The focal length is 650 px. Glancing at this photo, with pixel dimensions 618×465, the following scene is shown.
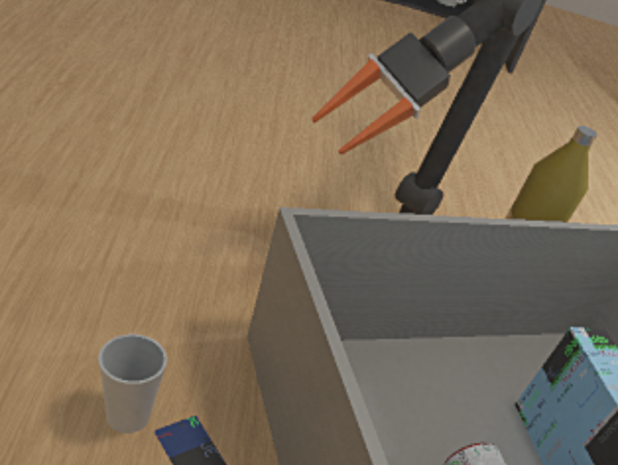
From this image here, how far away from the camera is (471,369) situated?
93.0cm

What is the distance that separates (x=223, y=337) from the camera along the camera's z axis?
869mm

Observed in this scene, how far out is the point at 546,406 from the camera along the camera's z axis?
2.705 ft

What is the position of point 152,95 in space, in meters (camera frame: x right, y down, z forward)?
(-0.310, -0.267, 1.350)

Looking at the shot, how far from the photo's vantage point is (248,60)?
160.2 centimetres

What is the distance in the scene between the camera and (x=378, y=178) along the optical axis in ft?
4.312

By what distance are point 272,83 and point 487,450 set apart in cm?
104.4

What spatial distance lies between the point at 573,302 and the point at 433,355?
254 mm

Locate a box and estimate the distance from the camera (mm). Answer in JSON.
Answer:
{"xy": [595, 416], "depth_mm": 736}

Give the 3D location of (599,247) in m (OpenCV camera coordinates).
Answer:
(0.423, 0.022, 0.928)

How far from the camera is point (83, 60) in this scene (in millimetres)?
1395

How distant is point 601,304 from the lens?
3.359ft

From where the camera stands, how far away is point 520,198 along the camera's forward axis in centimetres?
99.2

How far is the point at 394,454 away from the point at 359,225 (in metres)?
0.287
